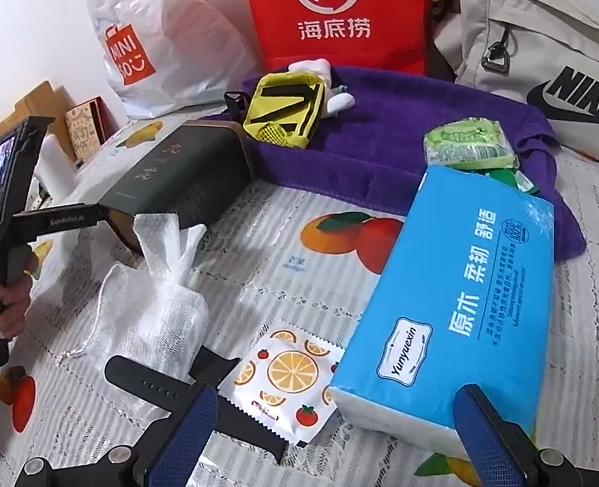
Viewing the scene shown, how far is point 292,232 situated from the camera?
257 mm

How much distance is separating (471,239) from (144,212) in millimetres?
206

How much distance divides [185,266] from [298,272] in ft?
0.25

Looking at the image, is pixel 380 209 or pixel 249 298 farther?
pixel 380 209

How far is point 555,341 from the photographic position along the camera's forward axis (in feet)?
0.52

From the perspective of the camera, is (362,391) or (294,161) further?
(294,161)

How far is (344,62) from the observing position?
0.40 metres

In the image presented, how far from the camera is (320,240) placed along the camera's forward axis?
0.812ft

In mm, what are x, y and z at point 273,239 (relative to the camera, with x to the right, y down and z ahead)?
(-20, -4, 257)

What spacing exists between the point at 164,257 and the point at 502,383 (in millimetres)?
206

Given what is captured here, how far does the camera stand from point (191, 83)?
426 mm

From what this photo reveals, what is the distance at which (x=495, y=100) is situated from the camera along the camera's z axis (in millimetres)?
309

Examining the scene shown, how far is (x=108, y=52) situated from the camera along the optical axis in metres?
0.40

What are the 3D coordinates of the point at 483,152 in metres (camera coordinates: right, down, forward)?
(0.143, -0.078, 0.232)

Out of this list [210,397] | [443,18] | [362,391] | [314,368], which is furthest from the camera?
[443,18]

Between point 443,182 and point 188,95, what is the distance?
400 mm

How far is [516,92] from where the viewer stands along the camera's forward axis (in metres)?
0.29

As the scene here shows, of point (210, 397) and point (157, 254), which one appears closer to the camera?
point (210, 397)

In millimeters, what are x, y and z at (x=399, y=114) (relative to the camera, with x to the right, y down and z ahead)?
(108, -150, 350)

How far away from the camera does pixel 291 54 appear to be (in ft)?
1.39

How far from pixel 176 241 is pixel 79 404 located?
145mm

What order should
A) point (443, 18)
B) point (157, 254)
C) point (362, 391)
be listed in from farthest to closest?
point (443, 18)
point (157, 254)
point (362, 391)

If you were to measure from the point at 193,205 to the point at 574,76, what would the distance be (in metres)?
0.40
